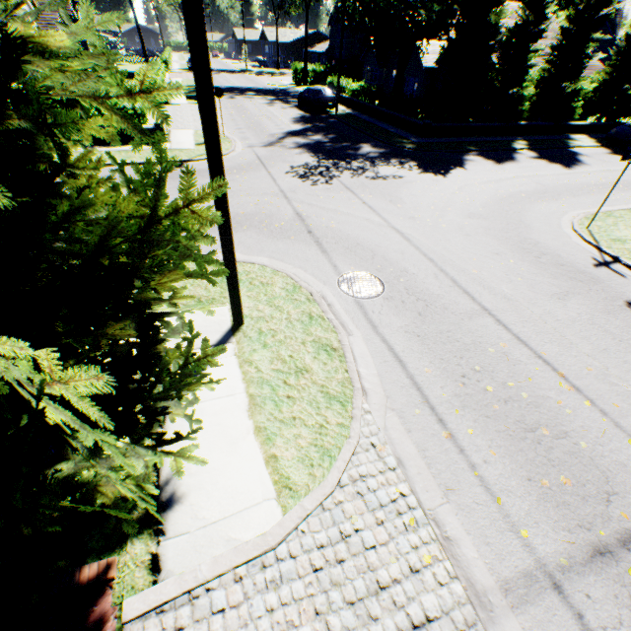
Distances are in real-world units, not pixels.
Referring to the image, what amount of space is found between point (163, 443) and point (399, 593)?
2887mm

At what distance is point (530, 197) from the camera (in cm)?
1296

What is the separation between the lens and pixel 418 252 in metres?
8.93

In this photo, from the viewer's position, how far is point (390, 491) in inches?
159

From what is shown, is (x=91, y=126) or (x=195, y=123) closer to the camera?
(x=91, y=126)

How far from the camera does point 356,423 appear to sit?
469 centimetres

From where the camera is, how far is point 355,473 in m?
4.20

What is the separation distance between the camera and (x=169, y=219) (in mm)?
1827

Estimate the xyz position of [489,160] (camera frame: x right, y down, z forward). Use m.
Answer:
(9.61, -8.57, 17.42)

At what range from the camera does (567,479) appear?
4289 mm

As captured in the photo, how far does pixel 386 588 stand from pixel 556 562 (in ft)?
6.56

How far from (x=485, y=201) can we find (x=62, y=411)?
14287mm

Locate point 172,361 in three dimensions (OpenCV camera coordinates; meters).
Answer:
(-1.23, 0.39, 2.70)

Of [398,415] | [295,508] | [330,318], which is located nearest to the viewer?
[295,508]

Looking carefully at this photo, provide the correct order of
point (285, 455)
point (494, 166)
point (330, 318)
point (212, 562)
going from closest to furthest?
point (212, 562) < point (285, 455) < point (330, 318) < point (494, 166)

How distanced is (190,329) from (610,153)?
94.3 ft

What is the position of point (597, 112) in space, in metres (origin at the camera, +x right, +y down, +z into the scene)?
(23.75, -17.04, 26.53)

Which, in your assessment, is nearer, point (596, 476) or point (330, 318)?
point (596, 476)

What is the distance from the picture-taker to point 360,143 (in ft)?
62.1

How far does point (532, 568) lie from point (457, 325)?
411 centimetres

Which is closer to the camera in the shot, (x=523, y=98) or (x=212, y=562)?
(x=212, y=562)

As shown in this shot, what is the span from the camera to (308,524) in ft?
12.2

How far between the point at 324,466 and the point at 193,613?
6.38ft
